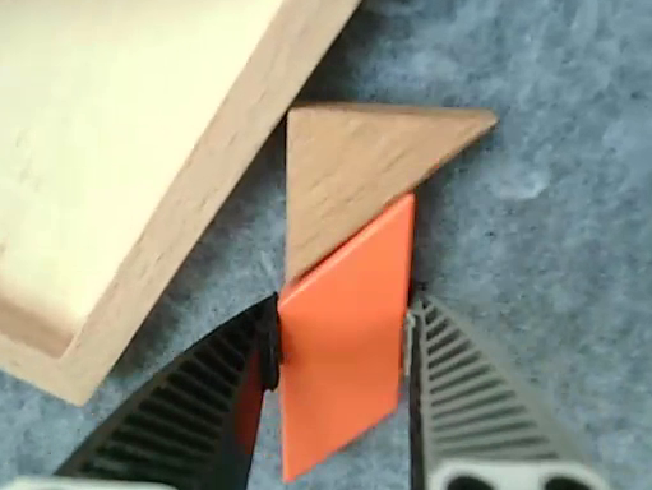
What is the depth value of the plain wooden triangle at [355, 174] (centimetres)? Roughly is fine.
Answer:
10
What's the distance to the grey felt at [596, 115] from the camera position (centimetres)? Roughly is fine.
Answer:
11
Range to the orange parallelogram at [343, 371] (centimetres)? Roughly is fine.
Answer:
12
